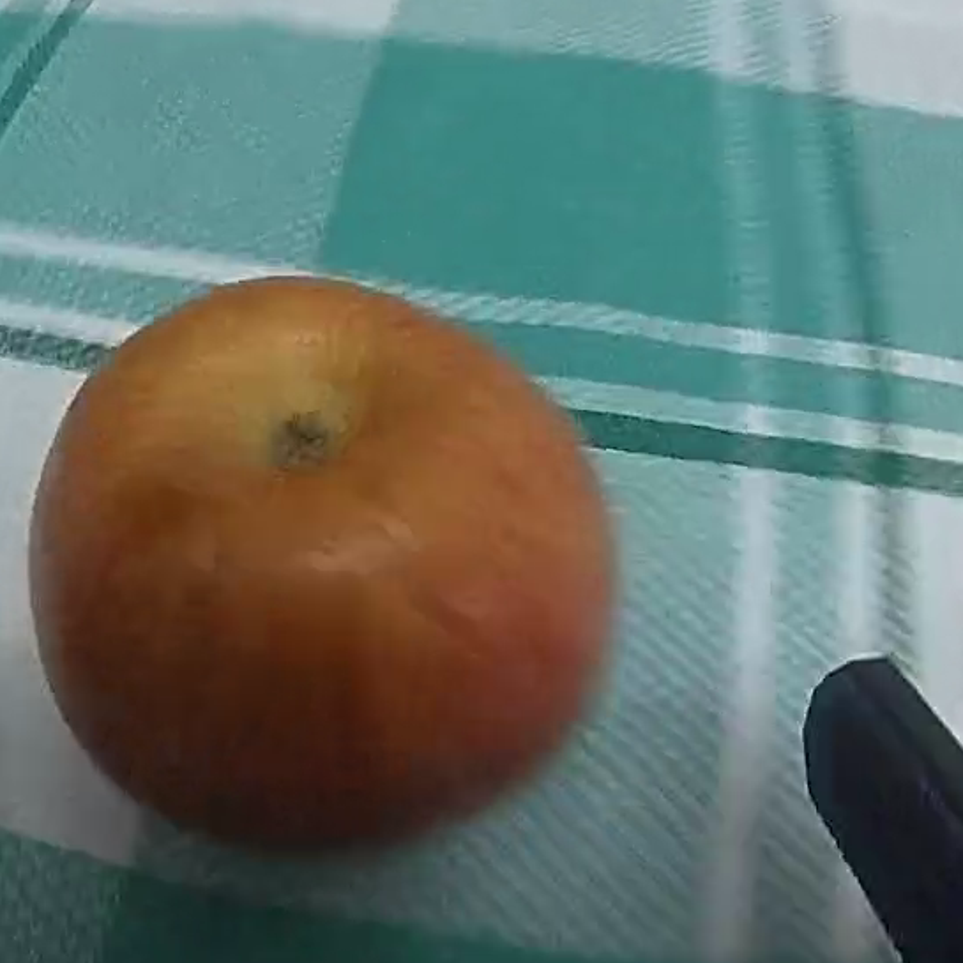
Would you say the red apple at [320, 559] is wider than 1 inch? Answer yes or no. Yes
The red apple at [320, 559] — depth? About 9.6 centimeters
